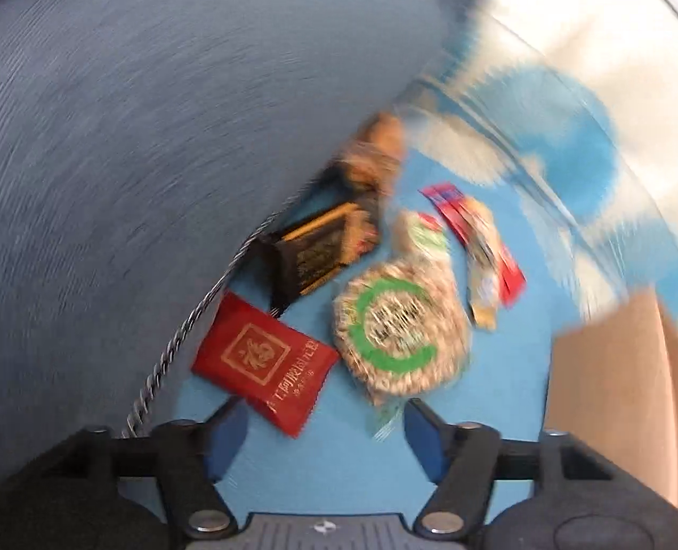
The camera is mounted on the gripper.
What's the camera depth reading for the black biscuit pack @ (321,255)? In m, please.
0.25

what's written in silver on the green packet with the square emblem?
that packet is actually red, and its emblem and writing are gold.

The flat red packet @ (263,362) — depth? In m, please.
0.20

I want the depth gap: how far behind the blue sofa armrest @ (127,141) is the spot at pixel (410,175)? In m, please.
0.33

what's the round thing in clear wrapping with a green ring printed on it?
it looks like a packaged round snack made of grains or puffed cereal.

Estimate the extra distance from the camera to the spot at pixel (630,173) compared with the spot at pixel (33,52). In m, please.
0.41

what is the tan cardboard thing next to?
the patterned blue and white fabric

